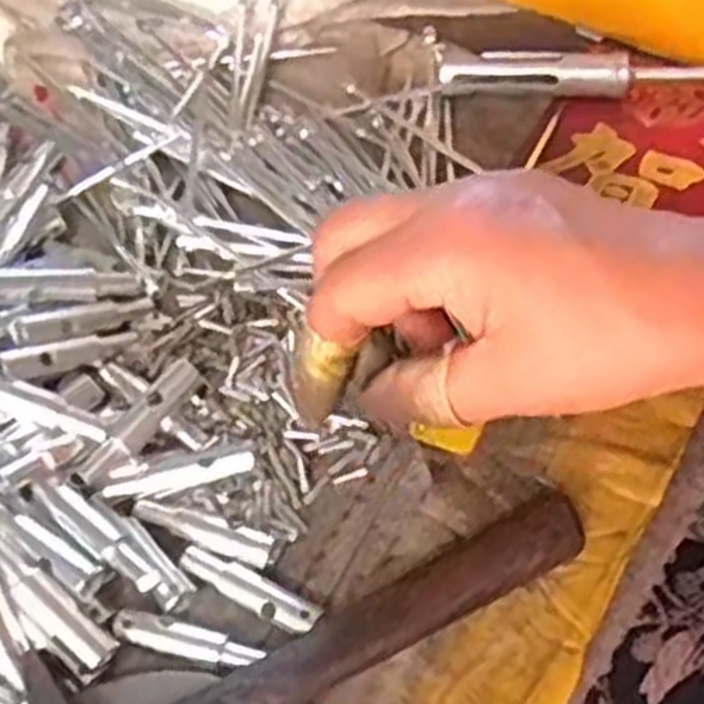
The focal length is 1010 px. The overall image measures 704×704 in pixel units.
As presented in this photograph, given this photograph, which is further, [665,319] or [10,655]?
[10,655]

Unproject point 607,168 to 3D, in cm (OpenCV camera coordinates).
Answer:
(10.6, -7.6, 41.1)

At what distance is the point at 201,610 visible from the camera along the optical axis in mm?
333

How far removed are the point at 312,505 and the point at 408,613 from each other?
57 mm

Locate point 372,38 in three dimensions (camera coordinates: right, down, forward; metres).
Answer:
(0.010, -0.142, 0.462)

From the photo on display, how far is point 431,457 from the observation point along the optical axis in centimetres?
35.3

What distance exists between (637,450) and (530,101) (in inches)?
6.84

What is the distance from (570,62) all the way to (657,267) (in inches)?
6.95

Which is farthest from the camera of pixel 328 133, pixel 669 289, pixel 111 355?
pixel 328 133

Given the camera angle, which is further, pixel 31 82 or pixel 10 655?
pixel 31 82

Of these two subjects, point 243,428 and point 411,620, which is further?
point 243,428

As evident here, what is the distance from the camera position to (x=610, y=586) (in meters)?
0.323

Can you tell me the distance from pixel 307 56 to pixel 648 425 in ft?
0.745

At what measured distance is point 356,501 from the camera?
0.346 m

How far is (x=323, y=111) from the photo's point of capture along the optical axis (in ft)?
1.424

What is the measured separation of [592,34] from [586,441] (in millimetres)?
206

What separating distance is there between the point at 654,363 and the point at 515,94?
190mm

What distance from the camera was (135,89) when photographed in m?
0.437

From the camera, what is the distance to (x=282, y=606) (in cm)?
32.2

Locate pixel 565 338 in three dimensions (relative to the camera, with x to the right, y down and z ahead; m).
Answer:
(0.063, -0.004, 0.293)

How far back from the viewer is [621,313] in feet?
0.936

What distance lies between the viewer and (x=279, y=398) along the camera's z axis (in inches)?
14.28

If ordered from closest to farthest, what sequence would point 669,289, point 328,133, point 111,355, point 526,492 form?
point 669,289
point 526,492
point 111,355
point 328,133
